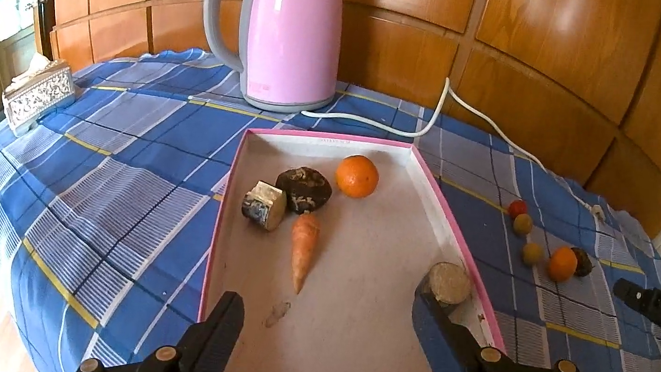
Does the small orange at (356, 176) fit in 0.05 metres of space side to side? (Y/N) Y
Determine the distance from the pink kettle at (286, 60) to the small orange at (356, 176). 0.198 metres
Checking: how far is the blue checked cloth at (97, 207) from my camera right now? 0.213 metres
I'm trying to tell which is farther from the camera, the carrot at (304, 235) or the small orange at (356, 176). the small orange
